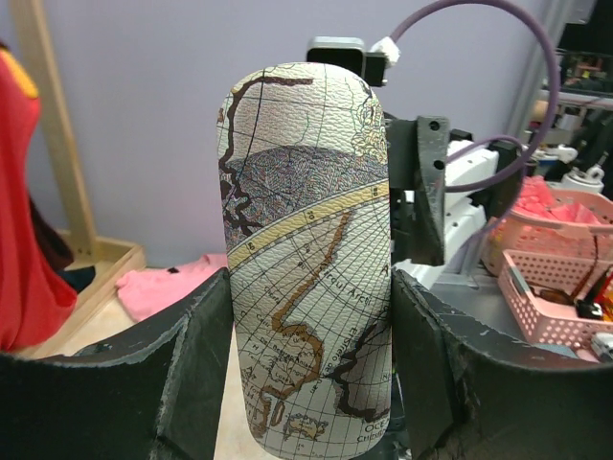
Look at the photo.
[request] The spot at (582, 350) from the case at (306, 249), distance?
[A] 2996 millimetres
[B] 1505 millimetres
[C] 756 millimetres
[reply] [C] 756 millimetres
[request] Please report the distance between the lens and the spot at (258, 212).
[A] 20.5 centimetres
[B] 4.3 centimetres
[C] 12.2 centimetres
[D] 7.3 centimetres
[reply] [C] 12.2 centimetres
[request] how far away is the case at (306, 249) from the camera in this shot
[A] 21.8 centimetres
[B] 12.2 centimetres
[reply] [B] 12.2 centimetres
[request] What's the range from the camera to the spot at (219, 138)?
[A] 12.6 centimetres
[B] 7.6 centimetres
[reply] [A] 12.6 centimetres
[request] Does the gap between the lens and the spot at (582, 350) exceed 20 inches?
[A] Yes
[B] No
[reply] [A] Yes
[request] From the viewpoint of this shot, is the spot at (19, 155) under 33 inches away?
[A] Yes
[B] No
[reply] [A] Yes
